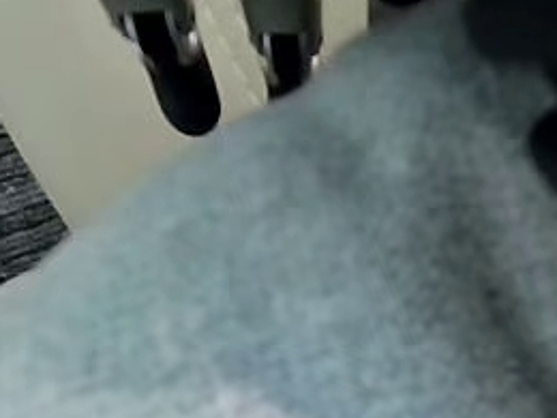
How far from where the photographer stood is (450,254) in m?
0.079

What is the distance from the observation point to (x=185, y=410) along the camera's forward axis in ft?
0.272

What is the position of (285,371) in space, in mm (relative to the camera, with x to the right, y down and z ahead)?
(1, 20, 81)

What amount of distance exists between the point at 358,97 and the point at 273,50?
0.079 meters

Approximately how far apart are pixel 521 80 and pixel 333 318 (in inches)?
1.43

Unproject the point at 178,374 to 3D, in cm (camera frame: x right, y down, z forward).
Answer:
(-1.3, 2.1, 8.4)

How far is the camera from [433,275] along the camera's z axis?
7.8cm

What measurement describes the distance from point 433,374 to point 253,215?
0.030 metres

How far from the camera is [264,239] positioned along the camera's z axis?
0.085m

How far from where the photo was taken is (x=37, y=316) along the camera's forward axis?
94 mm

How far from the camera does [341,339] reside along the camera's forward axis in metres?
0.079

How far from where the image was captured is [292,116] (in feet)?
0.300

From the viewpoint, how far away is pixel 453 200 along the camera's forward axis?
8.1 centimetres

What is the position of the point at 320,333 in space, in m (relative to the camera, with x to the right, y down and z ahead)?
(0.005, 0.015, 0.080)

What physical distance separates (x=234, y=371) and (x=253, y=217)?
0.76 inches

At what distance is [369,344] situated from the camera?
7.8 cm
